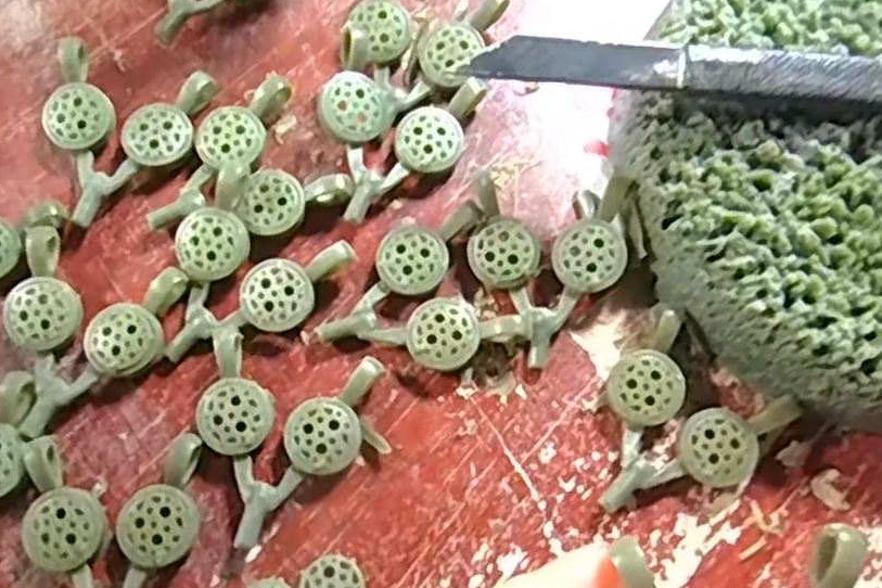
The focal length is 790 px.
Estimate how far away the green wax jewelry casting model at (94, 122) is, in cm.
16.1
